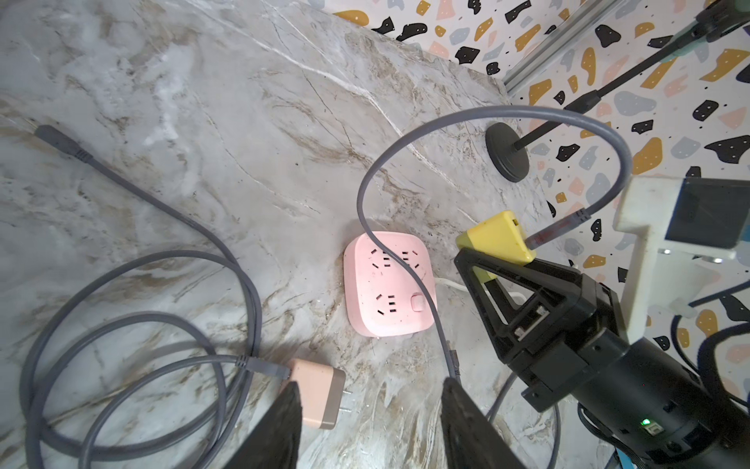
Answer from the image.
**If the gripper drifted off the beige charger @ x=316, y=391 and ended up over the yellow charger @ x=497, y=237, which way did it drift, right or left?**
right

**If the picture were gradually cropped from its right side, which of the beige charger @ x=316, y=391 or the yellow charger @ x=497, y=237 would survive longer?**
the beige charger

